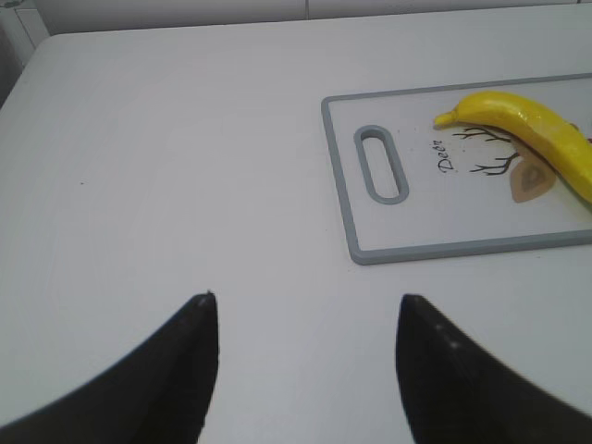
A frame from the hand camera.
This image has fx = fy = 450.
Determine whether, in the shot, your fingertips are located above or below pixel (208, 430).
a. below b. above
b
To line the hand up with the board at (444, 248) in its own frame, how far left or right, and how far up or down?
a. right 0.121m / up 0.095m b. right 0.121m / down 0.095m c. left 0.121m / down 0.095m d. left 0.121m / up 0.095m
b
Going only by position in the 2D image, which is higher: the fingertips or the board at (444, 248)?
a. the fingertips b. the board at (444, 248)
b
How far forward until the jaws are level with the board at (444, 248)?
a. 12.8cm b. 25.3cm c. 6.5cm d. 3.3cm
b
